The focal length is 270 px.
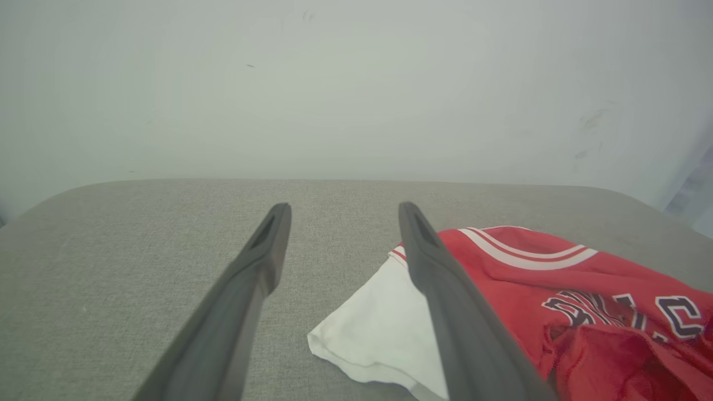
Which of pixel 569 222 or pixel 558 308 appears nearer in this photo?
pixel 558 308

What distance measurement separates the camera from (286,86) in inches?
21.41

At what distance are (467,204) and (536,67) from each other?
416 millimetres

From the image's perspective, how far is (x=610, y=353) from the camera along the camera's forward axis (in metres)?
0.178

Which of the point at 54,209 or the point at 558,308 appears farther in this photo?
the point at 54,209

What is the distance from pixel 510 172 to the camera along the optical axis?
72.3 centimetres

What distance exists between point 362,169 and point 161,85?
44.0 centimetres

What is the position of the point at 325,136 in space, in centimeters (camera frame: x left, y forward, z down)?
(6.4, 60.4, -12.3)

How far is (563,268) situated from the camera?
9.94 inches

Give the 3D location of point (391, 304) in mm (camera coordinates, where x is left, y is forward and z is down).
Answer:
(-33, 237, 99)

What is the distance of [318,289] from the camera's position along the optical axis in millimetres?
254

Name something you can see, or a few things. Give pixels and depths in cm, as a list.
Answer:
- white sleeve (379, 328): 21.8 cm

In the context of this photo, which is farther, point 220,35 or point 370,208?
point 220,35

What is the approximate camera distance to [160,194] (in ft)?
1.274

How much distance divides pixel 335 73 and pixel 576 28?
0.543 m

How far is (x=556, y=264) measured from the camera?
25.8cm

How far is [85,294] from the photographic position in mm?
227

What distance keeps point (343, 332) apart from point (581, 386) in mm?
168
